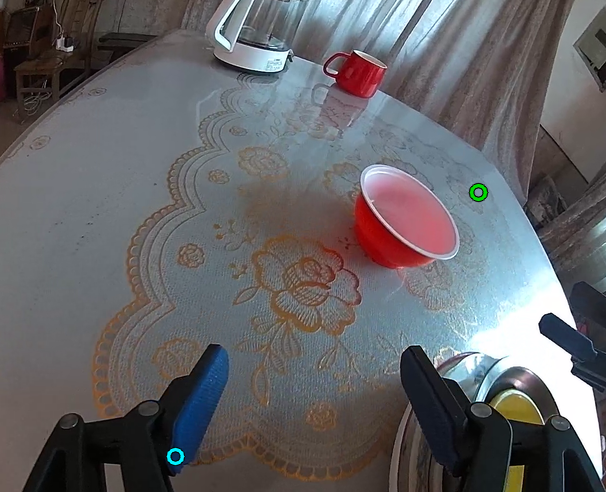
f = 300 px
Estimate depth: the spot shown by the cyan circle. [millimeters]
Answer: 57
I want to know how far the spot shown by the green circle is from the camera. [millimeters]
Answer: 528
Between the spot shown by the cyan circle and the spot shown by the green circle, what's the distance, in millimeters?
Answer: 634
